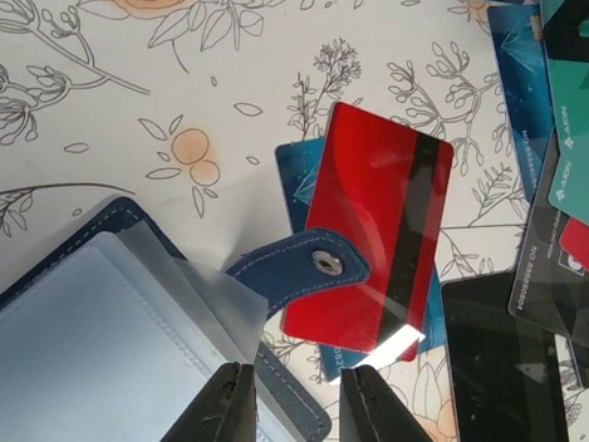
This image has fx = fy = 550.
I want the depth gap: how far behind the point at x=4, y=263 is the point at x=387, y=84? Round it. Spell it out. -> Five centimetres
What distance separates the point at x=299, y=342 from the camera? Round it. Spell it out. -> Nineteen centimetres
What's the distance from my viewpoint to the point at x=556, y=347? Round it. Spell it out. -> Twenty-three centimetres
Given 26 centimetres, is the point at x=0, y=222 nearer the camera than that? -> Yes
The point at x=68, y=251 or the point at x=255, y=65, farther from camera? -> The point at x=255, y=65
